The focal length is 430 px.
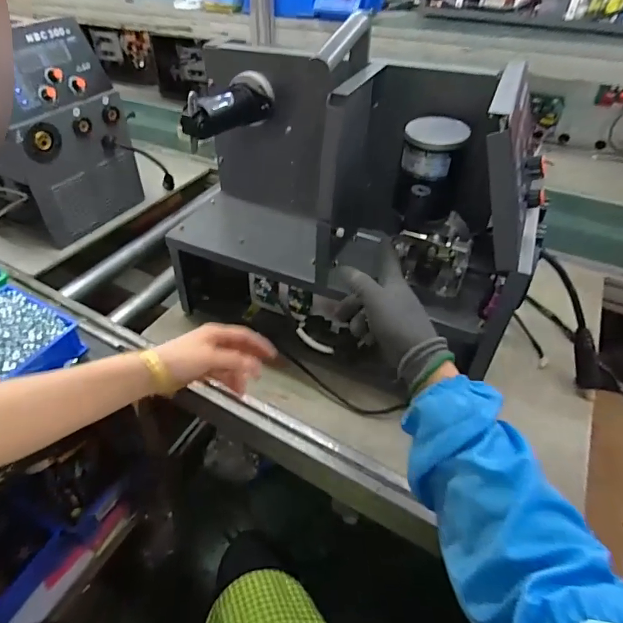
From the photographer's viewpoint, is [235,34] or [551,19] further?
[235,34]

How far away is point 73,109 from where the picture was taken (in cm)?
84.0

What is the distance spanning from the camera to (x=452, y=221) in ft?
1.903

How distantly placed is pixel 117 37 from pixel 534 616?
2.424 meters

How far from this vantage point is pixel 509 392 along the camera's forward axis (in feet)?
2.461

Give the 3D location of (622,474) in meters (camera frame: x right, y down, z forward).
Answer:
(0.492, 0.256, 0.752)

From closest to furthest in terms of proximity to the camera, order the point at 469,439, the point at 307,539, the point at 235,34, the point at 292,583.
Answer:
the point at 469,439 → the point at 292,583 → the point at 235,34 → the point at 307,539

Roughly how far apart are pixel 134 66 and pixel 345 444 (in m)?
2.055

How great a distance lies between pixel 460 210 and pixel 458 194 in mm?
22

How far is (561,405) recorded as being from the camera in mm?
682

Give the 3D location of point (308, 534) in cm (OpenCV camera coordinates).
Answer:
(-1.5, 62.1, 127.5)

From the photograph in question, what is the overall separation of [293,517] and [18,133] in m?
1.184

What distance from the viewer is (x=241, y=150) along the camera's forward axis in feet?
2.353

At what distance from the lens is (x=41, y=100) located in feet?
2.602

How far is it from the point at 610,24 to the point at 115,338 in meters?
1.070

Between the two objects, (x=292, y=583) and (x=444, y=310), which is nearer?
(x=444, y=310)

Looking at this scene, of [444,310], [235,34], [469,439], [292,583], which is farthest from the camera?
[235,34]

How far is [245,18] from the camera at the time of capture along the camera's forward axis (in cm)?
98.0

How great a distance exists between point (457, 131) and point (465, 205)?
13.0 cm

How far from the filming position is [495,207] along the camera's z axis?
17.27 inches

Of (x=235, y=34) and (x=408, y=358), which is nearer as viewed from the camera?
(x=408, y=358)

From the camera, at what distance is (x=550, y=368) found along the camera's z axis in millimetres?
732

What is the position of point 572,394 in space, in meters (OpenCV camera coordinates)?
(0.391, 0.121, 0.695)
